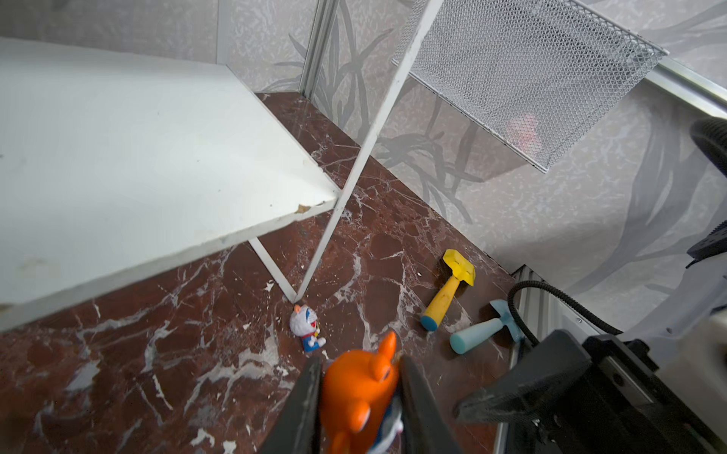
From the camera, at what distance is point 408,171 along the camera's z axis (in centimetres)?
68.0

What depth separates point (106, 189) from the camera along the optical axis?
0.131m

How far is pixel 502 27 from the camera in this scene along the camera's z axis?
1.499 feet

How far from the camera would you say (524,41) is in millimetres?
446

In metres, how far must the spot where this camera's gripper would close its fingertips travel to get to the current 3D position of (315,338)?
0.205

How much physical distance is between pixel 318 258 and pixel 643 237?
0.600 meters

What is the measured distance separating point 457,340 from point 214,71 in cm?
41.6

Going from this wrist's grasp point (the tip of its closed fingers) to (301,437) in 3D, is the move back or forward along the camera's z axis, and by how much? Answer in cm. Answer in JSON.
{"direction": "back", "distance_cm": 3.7}

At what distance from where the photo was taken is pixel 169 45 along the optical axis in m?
0.457

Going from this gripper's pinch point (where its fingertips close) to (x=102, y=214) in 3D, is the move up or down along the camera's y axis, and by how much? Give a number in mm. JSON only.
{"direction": "up", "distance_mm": 56}

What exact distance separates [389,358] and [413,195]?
537mm

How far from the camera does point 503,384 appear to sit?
13.9 centimetres

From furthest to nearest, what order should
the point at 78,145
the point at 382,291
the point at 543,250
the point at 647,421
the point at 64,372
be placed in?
1. the point at 543,250
2. the point at 382,291
3. the point at 64,372
4. the point at 78,145
5. the point at 647,421

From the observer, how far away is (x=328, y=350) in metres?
0.290

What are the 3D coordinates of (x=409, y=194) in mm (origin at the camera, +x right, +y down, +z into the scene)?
(109, -69, 593)

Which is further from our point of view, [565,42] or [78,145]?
[565,42]

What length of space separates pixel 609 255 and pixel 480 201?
257 millimetres

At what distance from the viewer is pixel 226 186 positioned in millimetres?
165

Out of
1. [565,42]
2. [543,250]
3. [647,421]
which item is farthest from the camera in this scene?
[543,250]

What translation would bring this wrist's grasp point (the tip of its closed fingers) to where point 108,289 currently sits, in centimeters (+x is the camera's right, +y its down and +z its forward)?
(-11.1, -2.4, 1.8)

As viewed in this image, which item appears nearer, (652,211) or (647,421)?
(647,421)

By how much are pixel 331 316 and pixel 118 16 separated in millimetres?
527

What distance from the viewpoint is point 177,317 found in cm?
25.1

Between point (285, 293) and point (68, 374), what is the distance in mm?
179

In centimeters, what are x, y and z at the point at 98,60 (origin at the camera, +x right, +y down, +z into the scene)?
(-19.7, -11.6, 19.0)

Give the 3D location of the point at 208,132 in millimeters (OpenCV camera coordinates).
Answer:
(-115, -65, 190)

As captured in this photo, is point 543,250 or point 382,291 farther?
point 543,250
